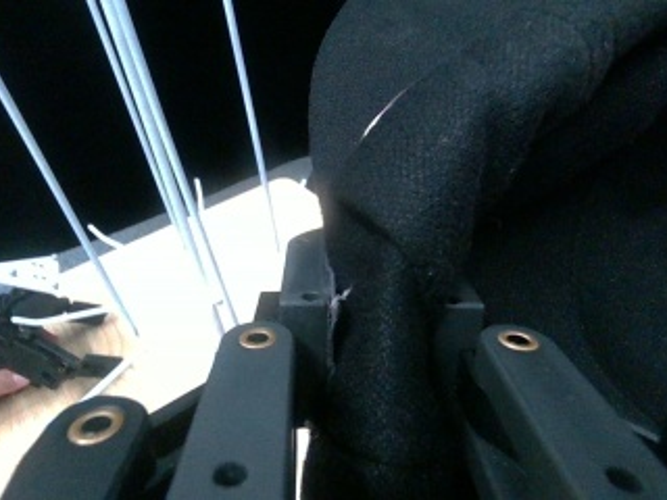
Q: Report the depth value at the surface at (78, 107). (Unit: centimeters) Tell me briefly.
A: The camera is 112.1 cm from the surface at (78, 107).
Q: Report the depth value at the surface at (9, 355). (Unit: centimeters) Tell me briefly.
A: The camera is 40.4 cm from the surface at (9, 355).
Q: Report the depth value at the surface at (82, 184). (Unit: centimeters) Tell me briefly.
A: The camera is 123.3 cm from the surface at (82, 184).
